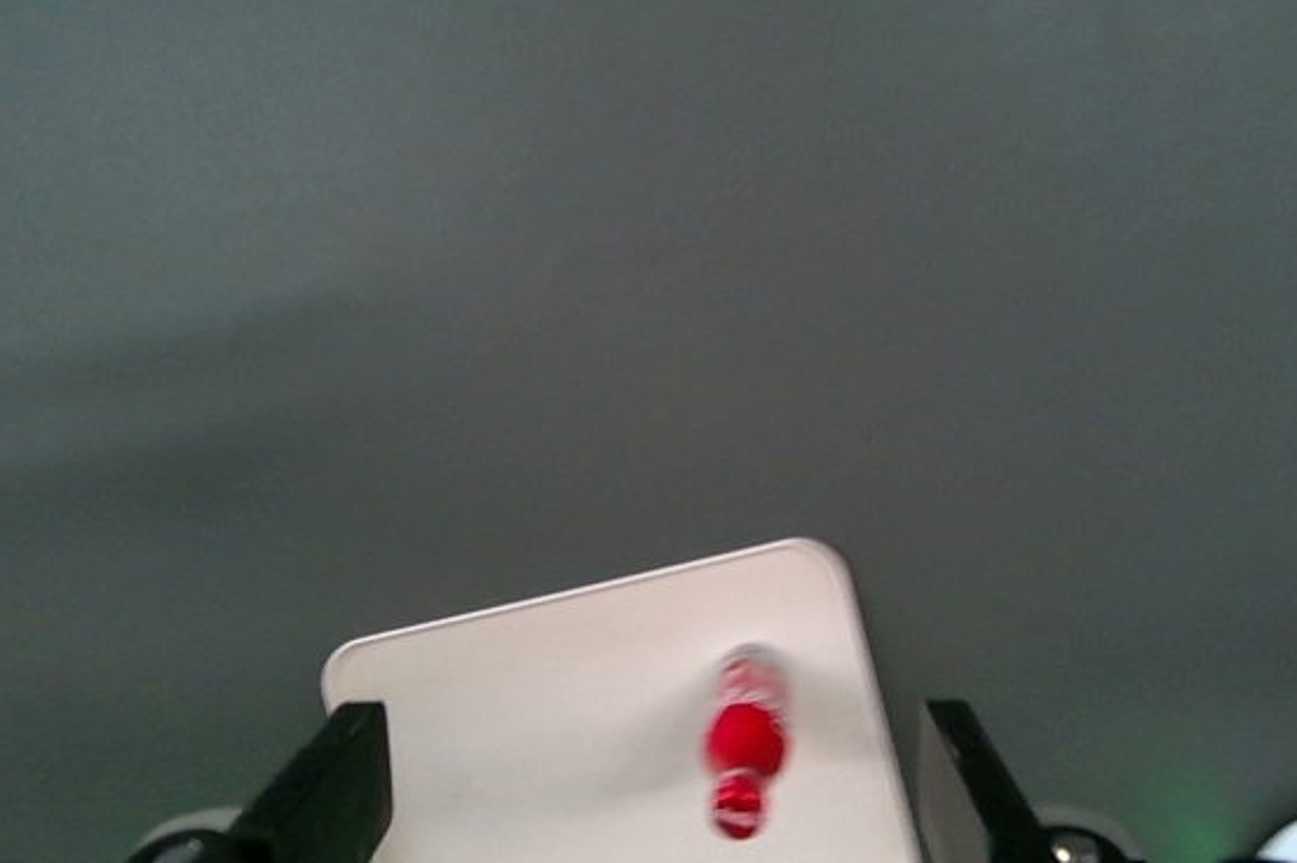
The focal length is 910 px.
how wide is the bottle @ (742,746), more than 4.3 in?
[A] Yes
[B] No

B

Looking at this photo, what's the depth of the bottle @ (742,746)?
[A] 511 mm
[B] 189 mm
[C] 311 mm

A

